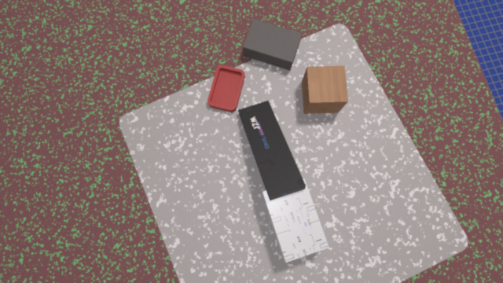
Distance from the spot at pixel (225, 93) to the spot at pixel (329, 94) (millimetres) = 171
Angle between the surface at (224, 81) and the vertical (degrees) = 90
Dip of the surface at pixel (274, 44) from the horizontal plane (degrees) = 0
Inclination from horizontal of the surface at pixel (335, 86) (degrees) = 0
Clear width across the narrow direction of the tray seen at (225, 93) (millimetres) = 39
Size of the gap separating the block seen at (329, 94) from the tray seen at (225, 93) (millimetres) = 96
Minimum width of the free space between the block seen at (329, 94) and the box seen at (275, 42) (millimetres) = 26
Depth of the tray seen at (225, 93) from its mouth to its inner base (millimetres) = 8
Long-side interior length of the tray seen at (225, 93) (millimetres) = 63
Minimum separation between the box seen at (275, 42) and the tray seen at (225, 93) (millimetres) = 29
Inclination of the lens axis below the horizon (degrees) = 78
